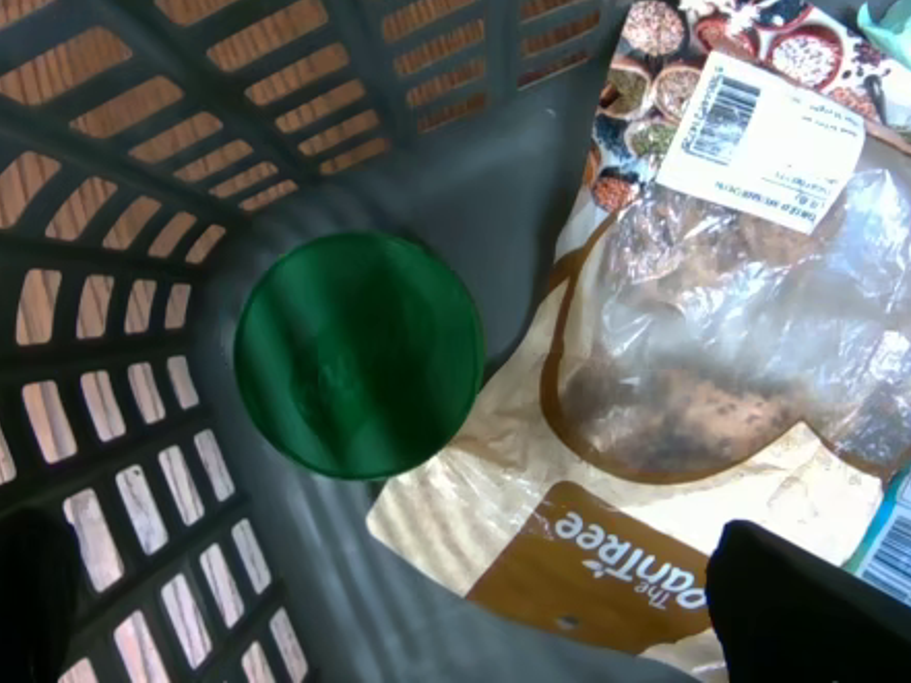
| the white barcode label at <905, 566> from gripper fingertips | 17.9cm |
